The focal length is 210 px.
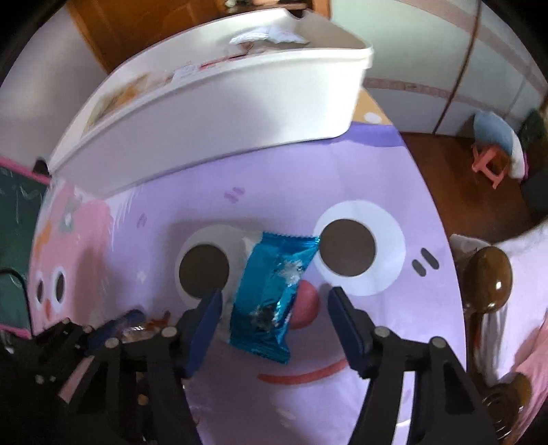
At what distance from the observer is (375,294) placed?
4.80 inches

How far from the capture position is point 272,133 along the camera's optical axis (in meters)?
0.152

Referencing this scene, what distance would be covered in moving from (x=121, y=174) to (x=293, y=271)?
185 millimetres

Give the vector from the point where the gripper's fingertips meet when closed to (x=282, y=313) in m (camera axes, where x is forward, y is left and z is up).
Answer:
(-0.021, -0.003, -0.005)

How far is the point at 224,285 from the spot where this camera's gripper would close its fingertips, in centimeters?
3.6

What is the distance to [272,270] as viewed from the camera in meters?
0.116

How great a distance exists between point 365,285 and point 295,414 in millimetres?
100

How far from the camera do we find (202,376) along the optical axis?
117 millimetres

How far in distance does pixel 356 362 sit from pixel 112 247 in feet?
0.726

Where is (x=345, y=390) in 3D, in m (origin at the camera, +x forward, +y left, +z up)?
(0.103, -0.046, -0.100)

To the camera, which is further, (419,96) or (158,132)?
(419,96)

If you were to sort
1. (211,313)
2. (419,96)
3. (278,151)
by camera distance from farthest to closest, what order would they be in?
(419,96) → (278,151) → (211,313)

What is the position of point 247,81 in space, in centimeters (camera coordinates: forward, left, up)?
(10.1, 1.7, 9.4)

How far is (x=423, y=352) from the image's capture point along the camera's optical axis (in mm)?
62

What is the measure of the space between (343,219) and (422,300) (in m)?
0.083

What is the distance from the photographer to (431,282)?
4.61 inches

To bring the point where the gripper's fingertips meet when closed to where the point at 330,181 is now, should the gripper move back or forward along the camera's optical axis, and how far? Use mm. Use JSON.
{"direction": "forward", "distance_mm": 25}

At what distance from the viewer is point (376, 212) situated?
14.0 cm

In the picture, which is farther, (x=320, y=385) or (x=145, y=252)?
(x=145, y=252)

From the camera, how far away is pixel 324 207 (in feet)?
0.483

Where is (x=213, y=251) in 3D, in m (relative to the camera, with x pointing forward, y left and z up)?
(0.147, 0.044, -0.011)

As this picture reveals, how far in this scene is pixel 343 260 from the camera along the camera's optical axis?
0.133 metres

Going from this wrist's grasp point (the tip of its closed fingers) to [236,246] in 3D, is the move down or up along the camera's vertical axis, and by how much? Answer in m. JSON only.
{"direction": "up", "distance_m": 0.029}

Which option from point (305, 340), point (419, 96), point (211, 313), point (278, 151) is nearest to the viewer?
point (211, 313)

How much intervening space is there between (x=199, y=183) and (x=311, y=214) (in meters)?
0.099

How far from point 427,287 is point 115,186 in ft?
0.988

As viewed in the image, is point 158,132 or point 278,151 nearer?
point 158,132
